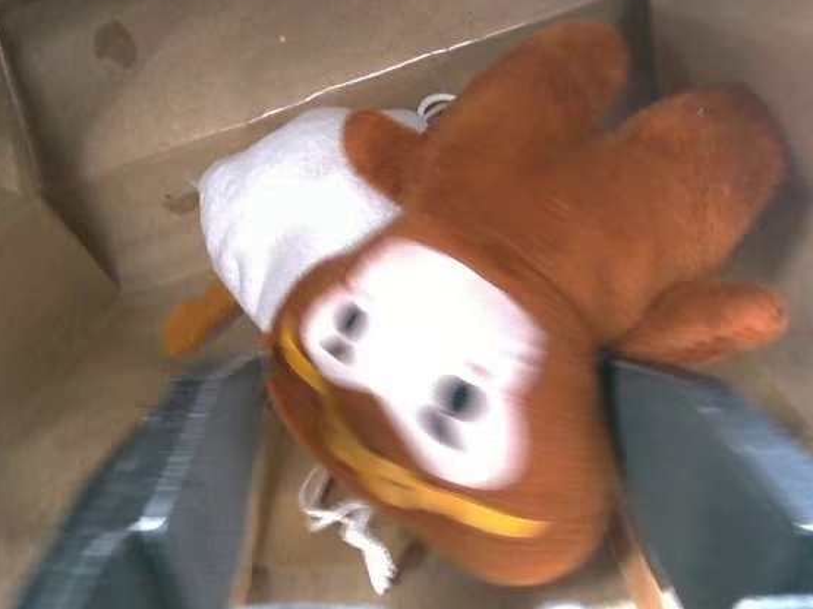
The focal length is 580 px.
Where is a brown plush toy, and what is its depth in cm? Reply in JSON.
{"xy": [550, 242], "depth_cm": 9.8}
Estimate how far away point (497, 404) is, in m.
0.09
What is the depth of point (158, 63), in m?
0.23
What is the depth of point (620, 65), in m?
0.14
